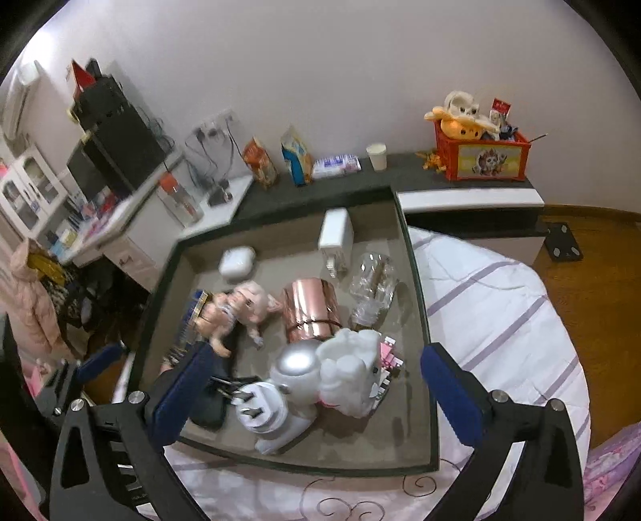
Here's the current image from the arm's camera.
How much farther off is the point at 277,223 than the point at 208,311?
0.081m
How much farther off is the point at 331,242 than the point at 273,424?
0.081m
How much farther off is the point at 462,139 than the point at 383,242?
0.317m
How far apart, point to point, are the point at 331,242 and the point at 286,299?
0.065m
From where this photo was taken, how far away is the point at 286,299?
0.200m
